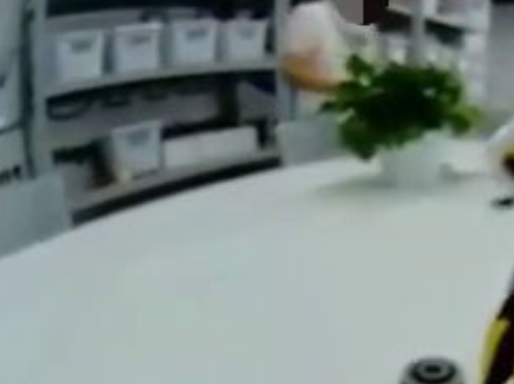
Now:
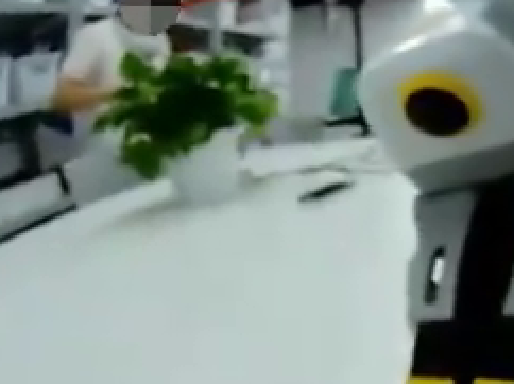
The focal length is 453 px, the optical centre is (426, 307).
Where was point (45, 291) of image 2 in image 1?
[278, 236]
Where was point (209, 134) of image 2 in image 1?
[420, 133]
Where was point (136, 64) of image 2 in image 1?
[358, 63]
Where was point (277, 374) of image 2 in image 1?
[467, 322]
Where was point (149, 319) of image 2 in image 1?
[377, 273]
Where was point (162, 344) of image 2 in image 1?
[389, 291]
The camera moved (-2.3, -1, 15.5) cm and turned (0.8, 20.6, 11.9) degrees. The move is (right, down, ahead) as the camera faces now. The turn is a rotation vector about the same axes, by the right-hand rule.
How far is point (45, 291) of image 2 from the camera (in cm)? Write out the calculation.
Same point in image 1: (278, 236)
Lens distortion: too large to triangulate
Depth ~ 38.5 cm
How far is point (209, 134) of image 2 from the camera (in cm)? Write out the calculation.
Same point in image 1: (420, 133)
Lens distortion: too large to triangulate
Depth ~ 68.9 cm
